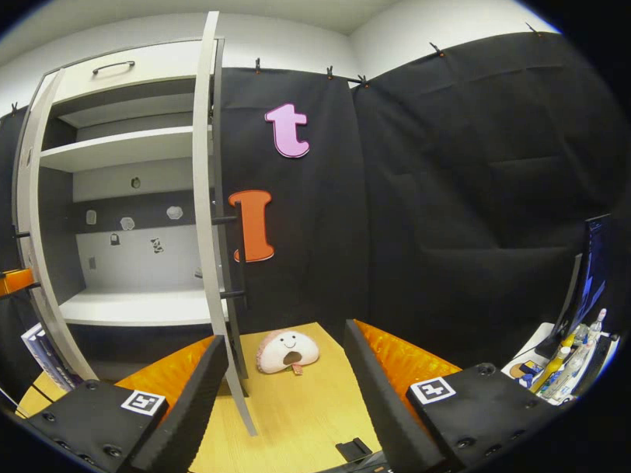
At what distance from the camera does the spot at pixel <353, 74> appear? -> About 1.176 meters
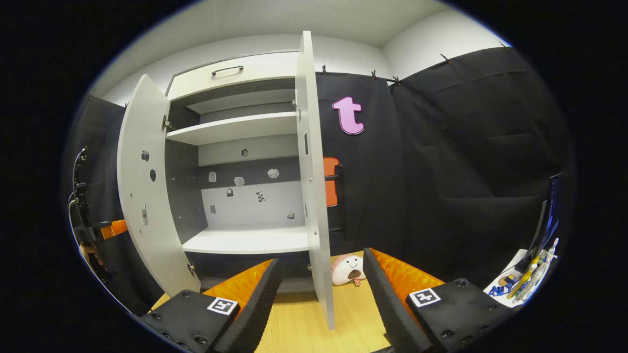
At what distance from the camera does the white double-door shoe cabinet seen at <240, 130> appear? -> About 0.586 meters
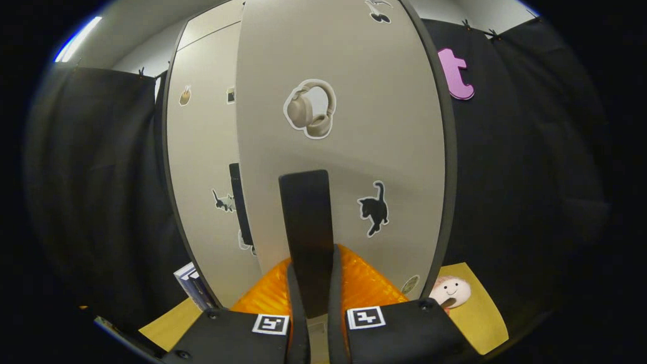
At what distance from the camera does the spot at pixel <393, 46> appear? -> About 0.140 meters
